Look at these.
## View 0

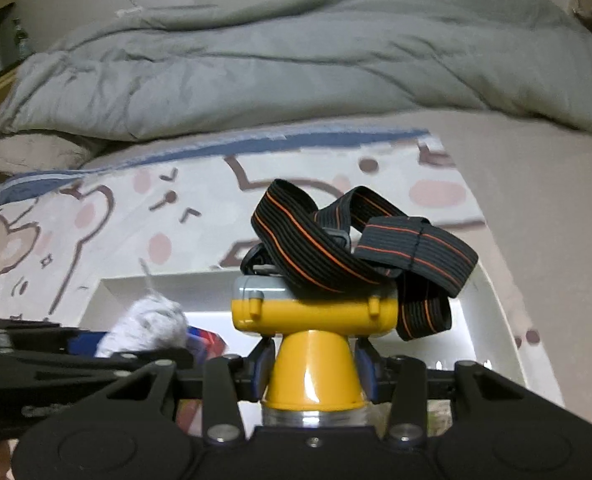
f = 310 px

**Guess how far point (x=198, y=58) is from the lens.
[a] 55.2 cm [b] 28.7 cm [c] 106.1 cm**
a

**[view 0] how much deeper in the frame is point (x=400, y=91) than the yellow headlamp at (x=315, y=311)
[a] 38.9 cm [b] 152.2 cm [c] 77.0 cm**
a

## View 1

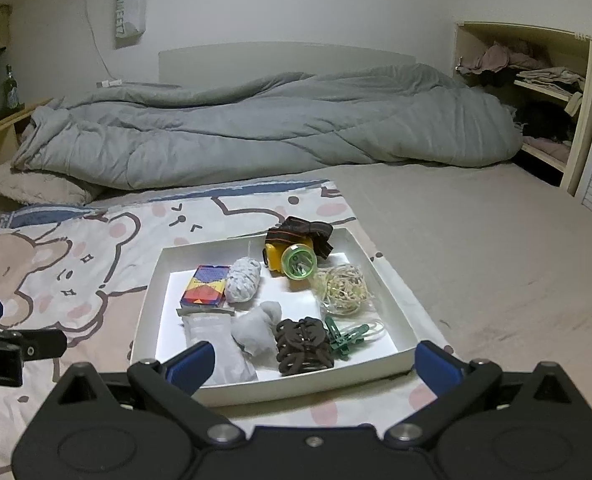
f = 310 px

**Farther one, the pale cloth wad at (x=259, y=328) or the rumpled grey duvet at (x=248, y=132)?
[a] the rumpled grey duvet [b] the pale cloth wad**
a

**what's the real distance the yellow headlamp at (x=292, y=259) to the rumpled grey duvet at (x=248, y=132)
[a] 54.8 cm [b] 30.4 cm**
a

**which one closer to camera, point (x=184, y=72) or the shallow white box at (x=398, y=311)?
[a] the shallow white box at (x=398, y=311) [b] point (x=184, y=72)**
a

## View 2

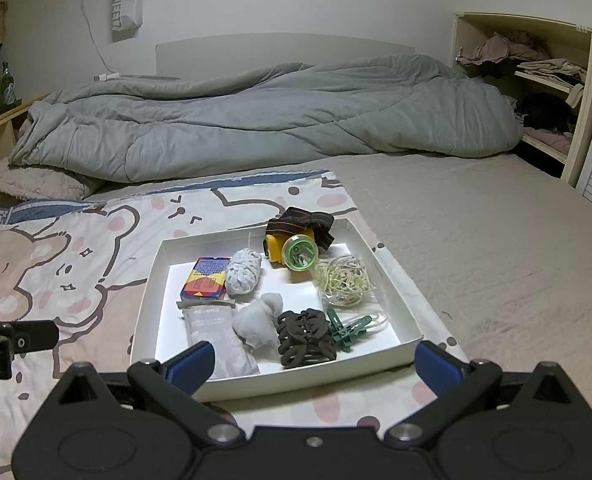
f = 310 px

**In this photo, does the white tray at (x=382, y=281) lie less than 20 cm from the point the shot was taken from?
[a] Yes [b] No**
b

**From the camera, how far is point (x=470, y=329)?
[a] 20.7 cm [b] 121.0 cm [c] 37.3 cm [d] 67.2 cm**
c

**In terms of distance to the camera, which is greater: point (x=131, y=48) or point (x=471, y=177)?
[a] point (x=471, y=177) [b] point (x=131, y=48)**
b

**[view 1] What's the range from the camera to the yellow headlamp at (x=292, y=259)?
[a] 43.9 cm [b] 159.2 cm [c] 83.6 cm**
a

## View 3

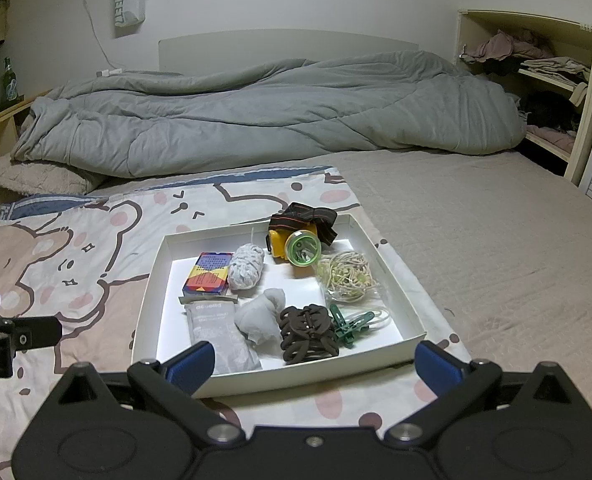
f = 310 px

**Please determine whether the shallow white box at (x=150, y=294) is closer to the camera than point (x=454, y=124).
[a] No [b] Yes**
b

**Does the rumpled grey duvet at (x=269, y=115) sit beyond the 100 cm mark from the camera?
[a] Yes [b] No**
b

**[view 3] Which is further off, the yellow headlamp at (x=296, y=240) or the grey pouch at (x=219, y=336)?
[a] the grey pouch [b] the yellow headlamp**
b

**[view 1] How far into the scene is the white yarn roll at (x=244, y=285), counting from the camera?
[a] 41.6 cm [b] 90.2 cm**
a

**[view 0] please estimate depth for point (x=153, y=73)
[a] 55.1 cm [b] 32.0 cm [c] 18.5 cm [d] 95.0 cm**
a

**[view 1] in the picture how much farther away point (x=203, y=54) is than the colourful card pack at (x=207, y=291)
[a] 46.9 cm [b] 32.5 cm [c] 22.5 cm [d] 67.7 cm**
d

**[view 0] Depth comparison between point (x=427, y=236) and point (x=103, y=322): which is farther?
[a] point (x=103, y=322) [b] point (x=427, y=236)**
a

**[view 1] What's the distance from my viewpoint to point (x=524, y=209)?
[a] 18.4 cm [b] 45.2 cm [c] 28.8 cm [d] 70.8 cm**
d

